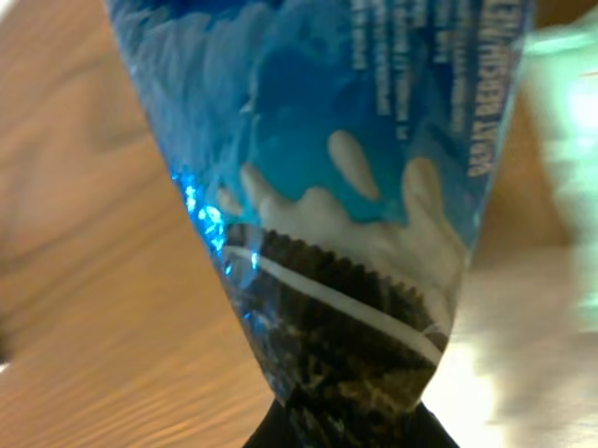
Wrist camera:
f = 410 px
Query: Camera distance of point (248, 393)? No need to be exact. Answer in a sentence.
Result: The camera is separated from point (248, 393) by 0.25 meters.
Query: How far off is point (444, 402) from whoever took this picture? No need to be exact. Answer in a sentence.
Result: From the lens, point (444, 402) is about 0.21 meters away.
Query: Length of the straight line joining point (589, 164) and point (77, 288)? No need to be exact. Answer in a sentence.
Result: Taking depth into account, point (589, 164) and point (77, 288) are 0.30 meters apart.
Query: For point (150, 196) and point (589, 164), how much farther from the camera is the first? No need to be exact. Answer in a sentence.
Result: Behind point (589, 164), at a greater camera distance, sits point (150, 196), by 0.08 meters.
